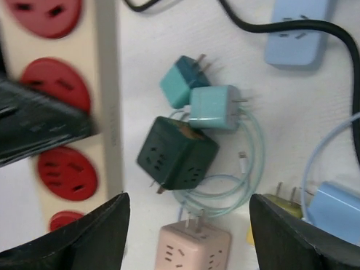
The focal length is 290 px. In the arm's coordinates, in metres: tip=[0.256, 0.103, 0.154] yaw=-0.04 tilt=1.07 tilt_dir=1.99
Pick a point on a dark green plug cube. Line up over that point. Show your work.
Dark green plug cube: at (175, 153)
Where the gripper would land: (288, 189)
Offset right in the picture ≈ -0.084 m
Offset up in the picture ≈ 0.033 m
Picture right, in the arm's axes = (cos(yaw), sin(yaw)) = (cos(-0.04), sin(-0.04)) = (0.999, -0.040)
Picture up, in the arm's axes = (-sin(yaw), cos(yaw)) = (0.040, 0.999)
Move = offset right × picture right + offset up × picture up = -0.084 × (0.999, -0.040) + 0.033 × (0.040, 0.999) = (-0.083, 0.036) m
New position = tip + move = (0.256, 0.103) + (-0.083, 0.036) = (0.173, 0.139) m
Length of the move = √((-0.083)² + 0.036²) = 0.090 m
Lined up before the move (within 0.02 m)? 0.090 ≥ 0.02, so no
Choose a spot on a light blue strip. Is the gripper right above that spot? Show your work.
Light blue strip: at (293, 51)
Where the gripper would land: (288, 189)
Offset right in the picture ≈ 0.017 m
Offset up in the picture ≈ 0.113 m
Picture right, in the arm's axes = (cos(yaw), sin(yaw)) = (cos(-0.04), sin(-0.04)) = (0.999, -0.040)
Picture up, in the arm's axes = (-sin(yaw), cos(yaw)) = (0.040, 0.999)
Move = offset right × picture right + offset up × picture up = 0.017 × (0.999, -0.040) + 0.113 × (0.040, 0.999) = (0.022, 0.112) m
New position = tip + move = (0.256, 0.103) + (0.022, 0.112) = (0.278, 0.215) m
Length of the move = √(0.022² + 0.112²) = 0.114 m
Lined up (within 0.02 m)? 0.114 ≥ 0.02, so no
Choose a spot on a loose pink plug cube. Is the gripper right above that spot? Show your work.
Loose pink plug cube: at (193, 260)
Where the gripper would land: (288, 189)
Offset right in the picture ≈ -0.067 m
Offset up in the picture ≈ -0.065 m
Picture right, in the arm's axes = (cos(yaw), sin(yaw)) = (cos(-0.04), sin(-0.04)) = (0.999, -0.040)
Picture up, in the arm's axes = (-sin(yaw), cos(yaw)) = (0.040, 0.999)
Move = offset right × picture right + offset up × picture up = -0.067 × (0.999, -0.040) + (-0.065) × (0.040, 0.999) = (-0.070, -0.062) m
New position = tip + move = (0.256, 0.103) + (-0.070, -0.062) = (0.186, 0.041) m
Length of the move = √((-0.070)² + (-0.062)²) = 0.094 m
Lined up (within 0.02 m)? 0.094 ≥ 0.02, so no
